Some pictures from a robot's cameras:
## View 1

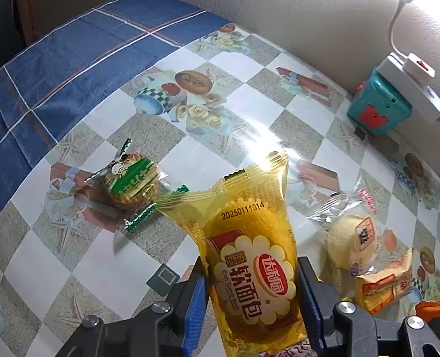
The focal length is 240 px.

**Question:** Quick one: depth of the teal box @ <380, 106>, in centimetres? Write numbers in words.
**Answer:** twenty-nine centimetres

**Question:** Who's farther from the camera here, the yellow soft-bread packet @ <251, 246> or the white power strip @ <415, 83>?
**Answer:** the white power strip

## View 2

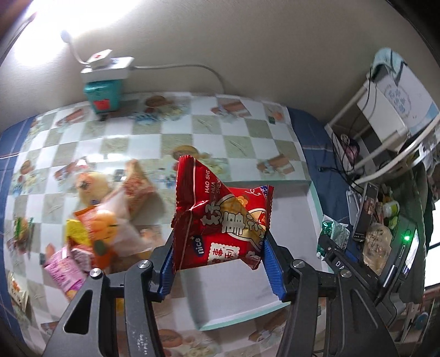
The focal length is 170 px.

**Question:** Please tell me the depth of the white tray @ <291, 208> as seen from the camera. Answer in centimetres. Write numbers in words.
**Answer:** thirty-four centimetres

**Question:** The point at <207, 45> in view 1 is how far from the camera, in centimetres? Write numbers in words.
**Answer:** thirty-five centimetres

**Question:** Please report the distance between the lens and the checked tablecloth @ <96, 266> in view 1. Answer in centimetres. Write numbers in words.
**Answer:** nineteen centimetres

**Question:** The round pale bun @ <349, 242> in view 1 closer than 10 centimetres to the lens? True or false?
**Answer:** false

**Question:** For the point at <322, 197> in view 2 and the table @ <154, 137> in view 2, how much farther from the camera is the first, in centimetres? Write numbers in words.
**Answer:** five centimetres

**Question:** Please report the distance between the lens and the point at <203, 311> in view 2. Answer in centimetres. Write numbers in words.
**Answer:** twenty-two centimetres

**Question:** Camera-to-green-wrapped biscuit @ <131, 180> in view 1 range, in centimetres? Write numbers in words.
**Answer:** twenty-one centimetres

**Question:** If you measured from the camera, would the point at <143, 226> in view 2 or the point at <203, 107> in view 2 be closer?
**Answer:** the point at <143, 226> in view 2

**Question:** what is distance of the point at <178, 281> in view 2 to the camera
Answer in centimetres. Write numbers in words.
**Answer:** twenty-three centimetres

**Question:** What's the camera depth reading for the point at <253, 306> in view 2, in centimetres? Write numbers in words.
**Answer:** twenty-four centimetres

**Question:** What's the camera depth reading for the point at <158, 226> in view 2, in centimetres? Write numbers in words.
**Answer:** twenty-six centimetres

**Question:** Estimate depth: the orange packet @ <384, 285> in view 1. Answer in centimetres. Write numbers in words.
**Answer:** eighteen centimetres

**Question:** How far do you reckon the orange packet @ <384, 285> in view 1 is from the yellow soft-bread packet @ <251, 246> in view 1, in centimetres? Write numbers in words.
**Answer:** nineteen centimetres

